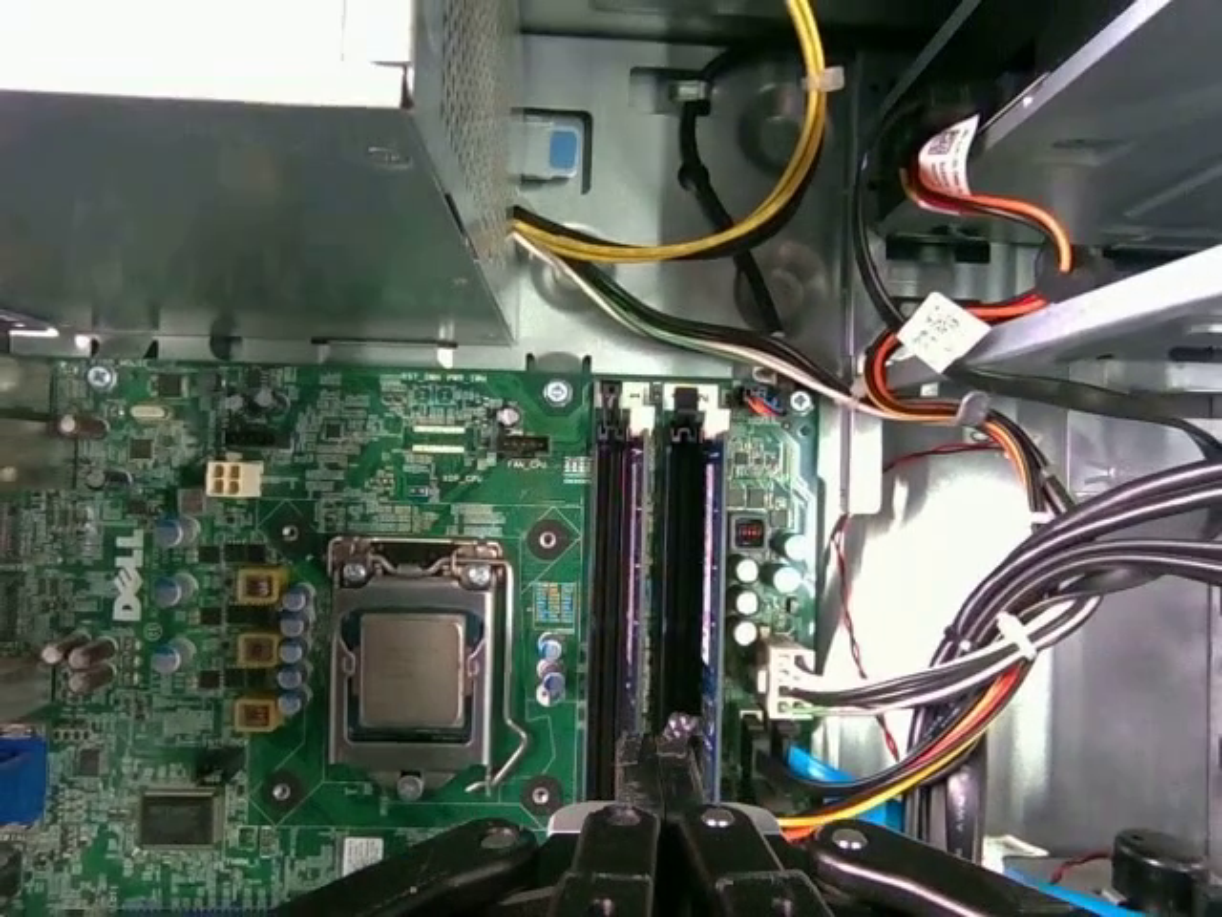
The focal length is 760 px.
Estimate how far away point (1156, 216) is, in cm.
21.0
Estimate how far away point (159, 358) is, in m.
0.228
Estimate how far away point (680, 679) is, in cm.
21.8
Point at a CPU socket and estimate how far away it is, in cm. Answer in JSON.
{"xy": [411, 669], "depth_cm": 21.5}
